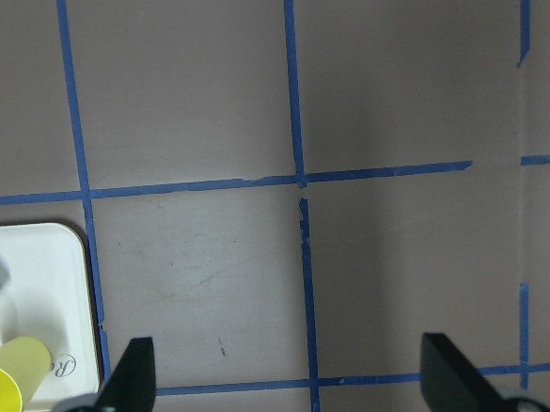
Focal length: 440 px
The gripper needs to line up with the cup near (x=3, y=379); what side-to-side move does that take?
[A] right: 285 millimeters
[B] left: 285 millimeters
B
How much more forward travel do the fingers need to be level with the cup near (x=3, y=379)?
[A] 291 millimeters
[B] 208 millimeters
A
